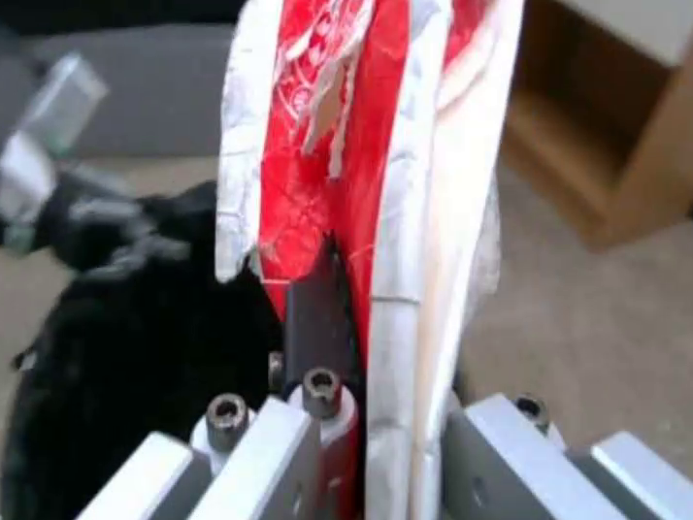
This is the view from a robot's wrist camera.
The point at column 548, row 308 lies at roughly 0.83 m from the camera.
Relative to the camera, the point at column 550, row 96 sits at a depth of 1.19 m.
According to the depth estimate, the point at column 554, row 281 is 0.88 m from the camera.
